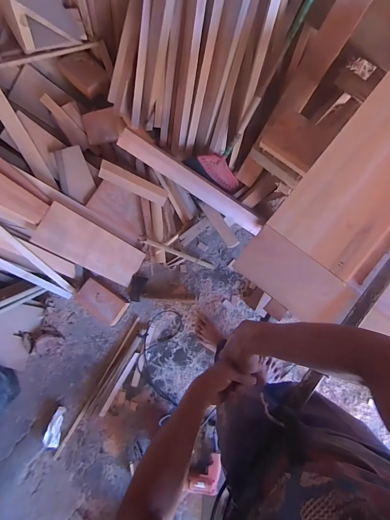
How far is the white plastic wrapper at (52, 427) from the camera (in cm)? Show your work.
Edges: (59, 406), (49, 448)
Real span ~ 19.5 cm
Span in pixels = sqrt((59 - 49)**2 + (448 - 406)**2) = 43 px
Focal length ~ 280 px
Distance from the camera = focal length * real span / span in pixels = 280 * 19.5 / 43 = 127.0 cm
